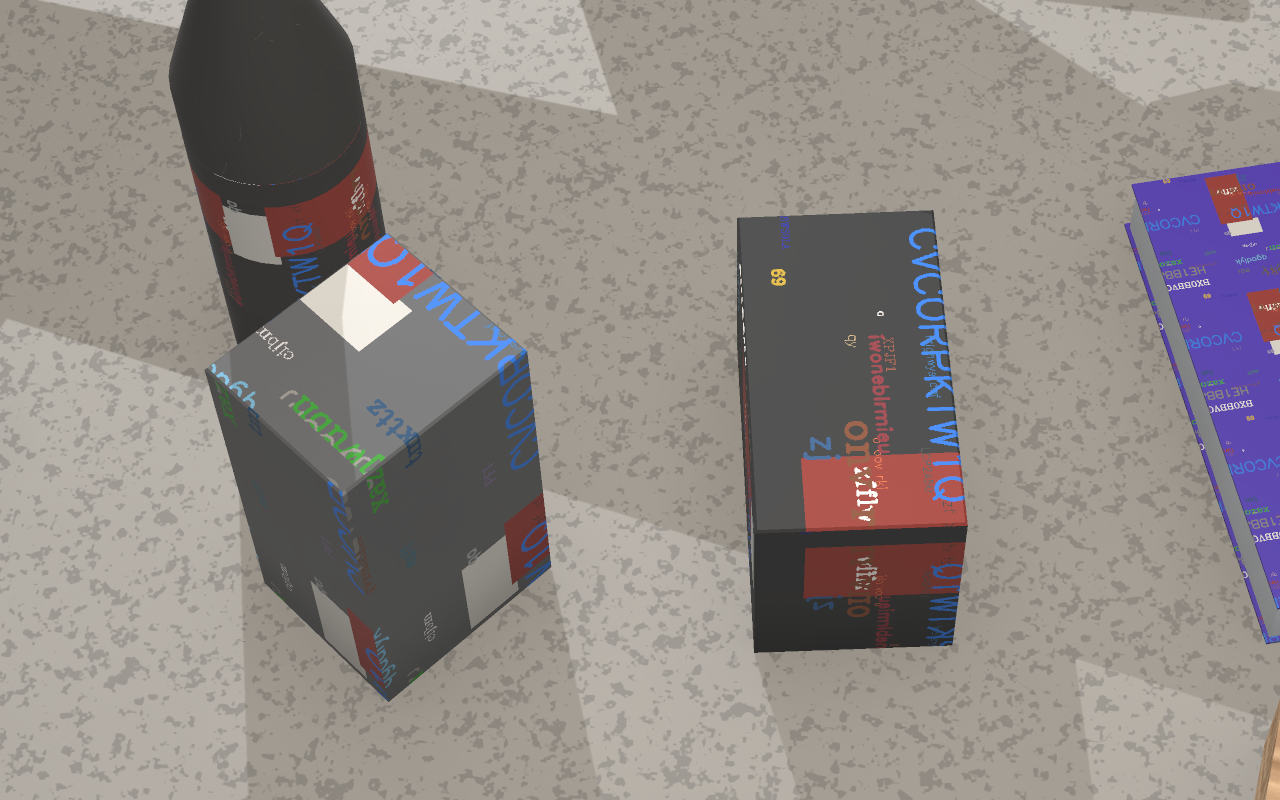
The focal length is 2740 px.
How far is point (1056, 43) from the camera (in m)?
1.058
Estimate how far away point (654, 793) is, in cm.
88.3
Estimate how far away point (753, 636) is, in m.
0.909
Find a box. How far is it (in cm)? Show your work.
Pixel: (848, 433)
Edge pixels: (840, 214), (864, 648)
Span in the image = sqrt((864 - 840)^2 + (648 - 214)^2) = 435 px
Actual span ≈ 14.5 cm
Distance = focal length * actual span / span in the image = 2740 * 14.5 / 435 = 91.3 cm
